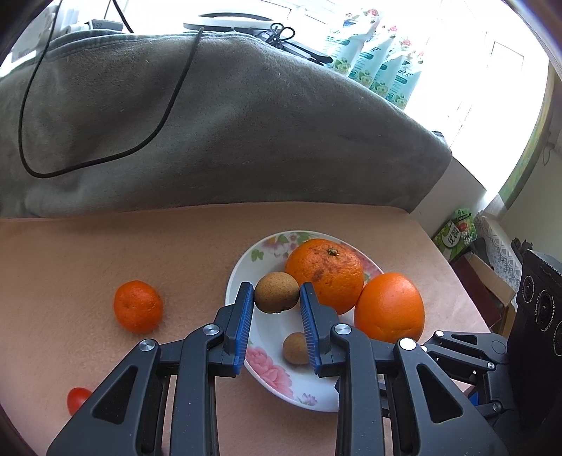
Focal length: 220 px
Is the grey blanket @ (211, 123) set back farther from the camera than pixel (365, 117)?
no
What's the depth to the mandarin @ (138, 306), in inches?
4.8 in
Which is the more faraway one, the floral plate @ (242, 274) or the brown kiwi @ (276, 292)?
the floral plate
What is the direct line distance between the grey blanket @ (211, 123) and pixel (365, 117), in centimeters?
17.4 cm
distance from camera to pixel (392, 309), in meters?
0.138 m
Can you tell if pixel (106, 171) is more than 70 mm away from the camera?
yes
